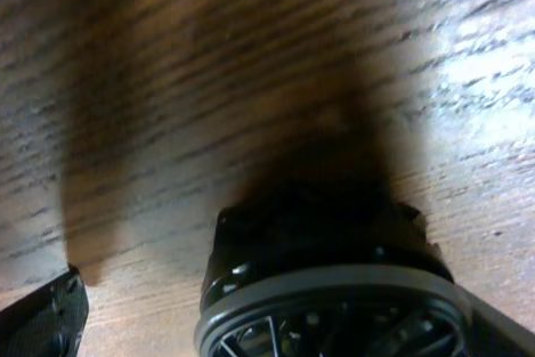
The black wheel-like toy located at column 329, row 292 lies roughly 41mm from the fingertips.
